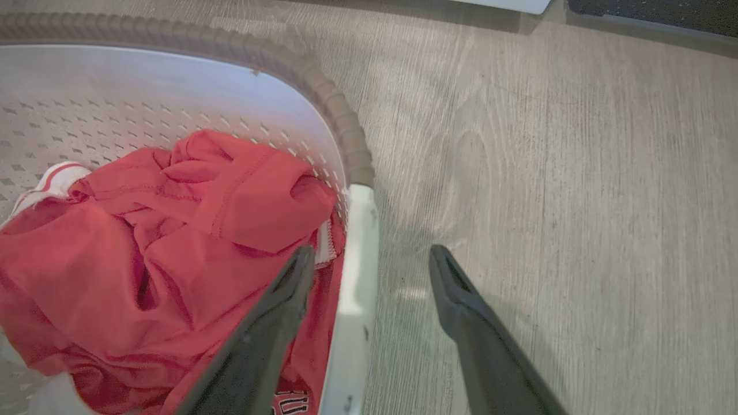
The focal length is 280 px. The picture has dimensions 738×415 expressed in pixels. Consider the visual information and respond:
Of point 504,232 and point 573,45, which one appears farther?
point 573,45

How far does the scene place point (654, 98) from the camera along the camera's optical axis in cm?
27.8

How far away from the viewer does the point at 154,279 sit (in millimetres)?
176

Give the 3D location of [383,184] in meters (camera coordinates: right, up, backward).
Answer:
(0.016, 0.020, -0.264)

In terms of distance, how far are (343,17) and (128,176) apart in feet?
0.860

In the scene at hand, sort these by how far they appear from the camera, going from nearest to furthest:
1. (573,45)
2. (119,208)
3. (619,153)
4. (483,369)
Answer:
(483,369), (119,208), (619,153), (573,45)

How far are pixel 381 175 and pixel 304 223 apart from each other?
0.115 metres

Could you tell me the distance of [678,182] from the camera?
10.09 inches

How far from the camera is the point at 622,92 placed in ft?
0.920

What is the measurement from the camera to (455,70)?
29.1cm

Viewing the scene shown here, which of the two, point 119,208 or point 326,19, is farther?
point 326,19

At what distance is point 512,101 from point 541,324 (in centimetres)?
20.9

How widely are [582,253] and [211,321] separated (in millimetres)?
298

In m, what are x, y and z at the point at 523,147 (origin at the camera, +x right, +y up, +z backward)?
(0.151, 0.056, -0.269)

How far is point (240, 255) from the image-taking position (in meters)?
0.179

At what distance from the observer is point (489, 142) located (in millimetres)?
271

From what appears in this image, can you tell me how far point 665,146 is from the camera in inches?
10.45

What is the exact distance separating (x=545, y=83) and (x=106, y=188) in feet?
1.291

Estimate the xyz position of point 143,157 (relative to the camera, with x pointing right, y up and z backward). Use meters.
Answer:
(-0.161, 0.035, -0.202)

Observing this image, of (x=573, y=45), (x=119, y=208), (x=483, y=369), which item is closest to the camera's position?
(x=483, y=369)

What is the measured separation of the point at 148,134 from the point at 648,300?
16.33 inches

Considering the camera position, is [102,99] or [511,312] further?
[511,312]

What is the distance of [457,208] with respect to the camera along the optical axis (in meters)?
0.258
